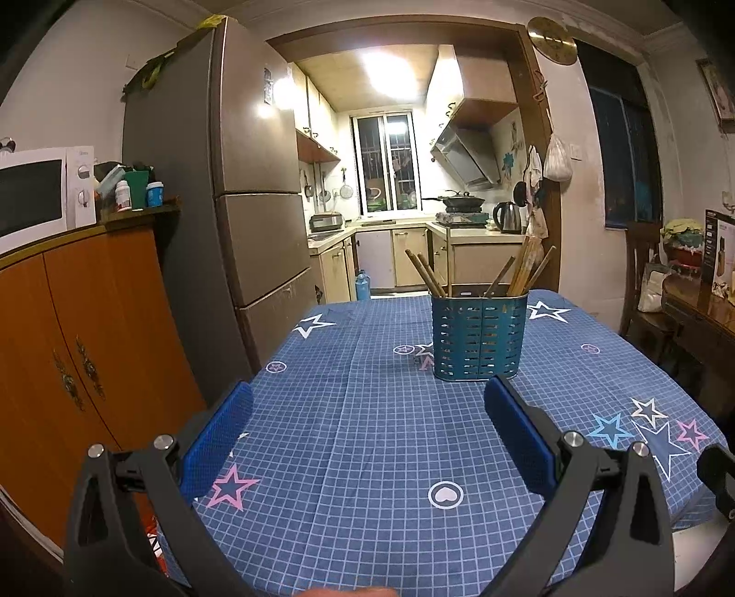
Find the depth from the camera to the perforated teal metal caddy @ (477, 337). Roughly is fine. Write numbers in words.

Thirty-nine centimetres.

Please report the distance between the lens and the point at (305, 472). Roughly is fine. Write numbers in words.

Twenty-eight centimetres.

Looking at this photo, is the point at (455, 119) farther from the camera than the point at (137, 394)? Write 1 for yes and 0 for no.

1

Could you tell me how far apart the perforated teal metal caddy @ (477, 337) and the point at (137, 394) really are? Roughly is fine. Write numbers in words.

Eighty-six centimetres.

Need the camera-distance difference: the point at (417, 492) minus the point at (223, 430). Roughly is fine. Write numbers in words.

Sixteen centimetres.

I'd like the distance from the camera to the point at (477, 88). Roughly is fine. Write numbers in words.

One hundred twenty-five centimetres.

